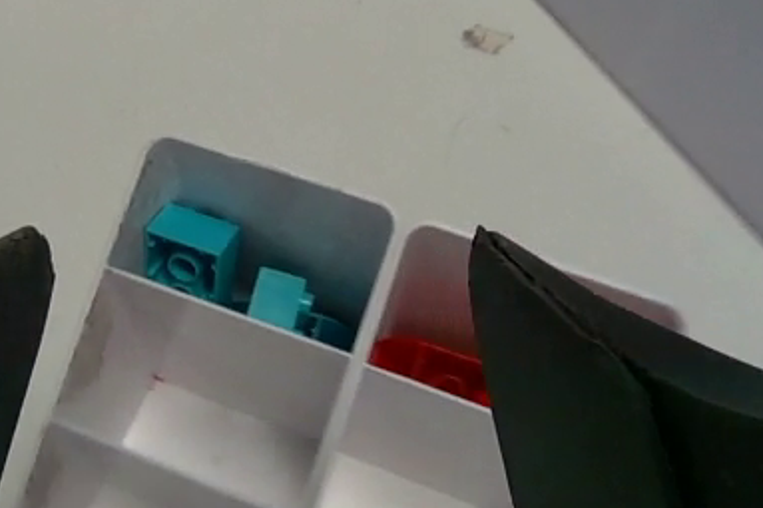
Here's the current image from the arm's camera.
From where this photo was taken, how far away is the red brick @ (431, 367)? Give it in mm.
310 mm.
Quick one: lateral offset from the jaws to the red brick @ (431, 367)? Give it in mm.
62 mm right.
